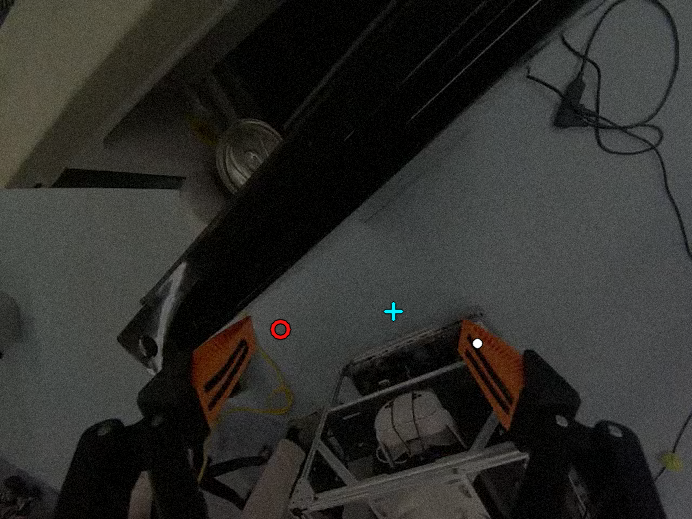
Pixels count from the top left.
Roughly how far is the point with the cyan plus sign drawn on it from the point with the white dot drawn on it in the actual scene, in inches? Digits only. 32.2
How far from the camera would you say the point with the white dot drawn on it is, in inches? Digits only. 6.1
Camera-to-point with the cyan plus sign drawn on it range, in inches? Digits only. 37.9
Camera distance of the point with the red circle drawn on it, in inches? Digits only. 41.5
